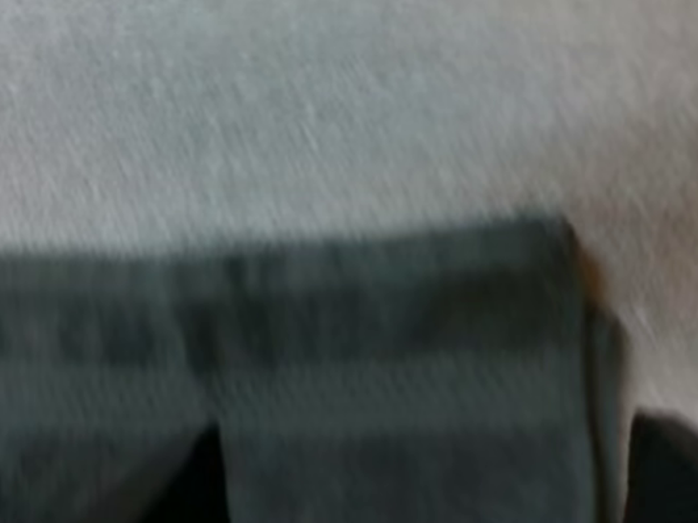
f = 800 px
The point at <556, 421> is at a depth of 26.2 centimetres.
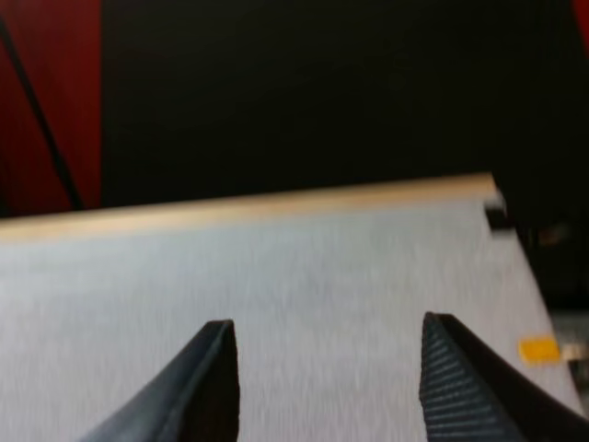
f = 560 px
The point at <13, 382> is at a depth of 63.0 centimetres.
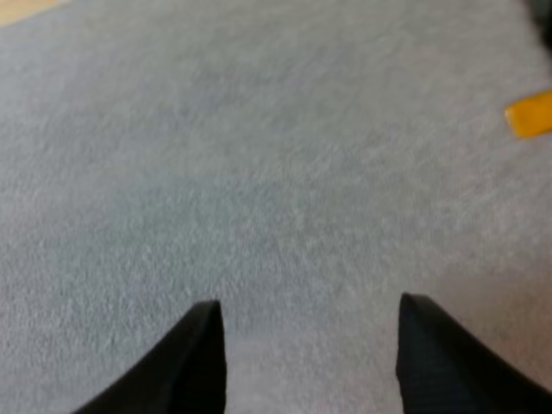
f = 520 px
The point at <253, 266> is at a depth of 37.3 centimetres.
